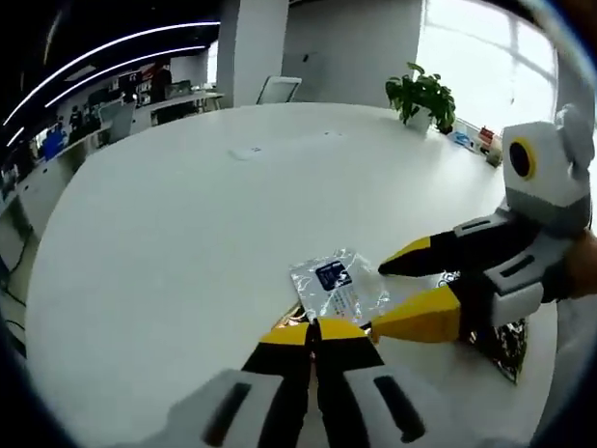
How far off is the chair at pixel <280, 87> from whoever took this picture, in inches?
I'd estimate 38 in.
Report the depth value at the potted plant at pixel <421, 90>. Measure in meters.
That's 0.61 m.
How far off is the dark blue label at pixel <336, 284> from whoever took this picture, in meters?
The camera is 0.15 m from the dark blue label at pixel <336, 284>.
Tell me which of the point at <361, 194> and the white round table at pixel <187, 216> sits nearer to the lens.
Should be the white round table at pixel <187, 216>.
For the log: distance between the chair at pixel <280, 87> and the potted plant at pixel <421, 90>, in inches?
Close to 29 in.
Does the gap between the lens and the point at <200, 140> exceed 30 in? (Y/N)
N.
